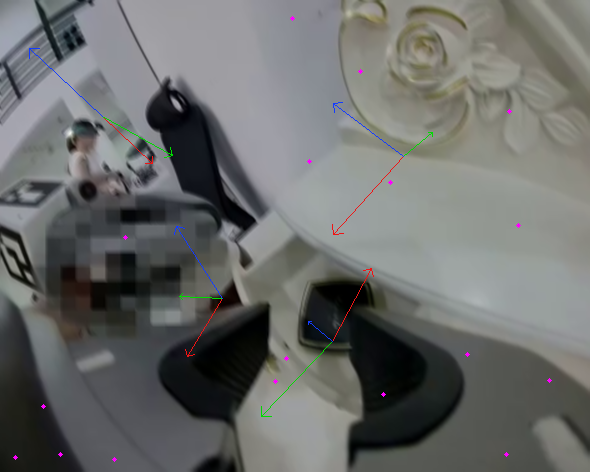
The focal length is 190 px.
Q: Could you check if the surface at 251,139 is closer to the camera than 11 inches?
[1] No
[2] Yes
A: 1
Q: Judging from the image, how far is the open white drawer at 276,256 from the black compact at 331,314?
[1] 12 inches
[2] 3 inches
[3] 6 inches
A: 2
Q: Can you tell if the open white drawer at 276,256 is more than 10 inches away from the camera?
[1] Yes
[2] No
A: 2
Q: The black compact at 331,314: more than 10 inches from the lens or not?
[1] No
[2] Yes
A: 1
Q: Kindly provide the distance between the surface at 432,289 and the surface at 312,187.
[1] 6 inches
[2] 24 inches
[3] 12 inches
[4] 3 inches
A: 1
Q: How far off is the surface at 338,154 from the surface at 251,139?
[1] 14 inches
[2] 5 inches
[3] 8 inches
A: 1
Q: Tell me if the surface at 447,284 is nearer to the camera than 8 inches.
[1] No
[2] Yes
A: 2
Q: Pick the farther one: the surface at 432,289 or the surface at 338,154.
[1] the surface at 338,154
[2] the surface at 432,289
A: 1
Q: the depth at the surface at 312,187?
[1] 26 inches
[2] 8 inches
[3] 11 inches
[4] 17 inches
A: 2
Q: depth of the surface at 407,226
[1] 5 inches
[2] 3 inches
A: 1
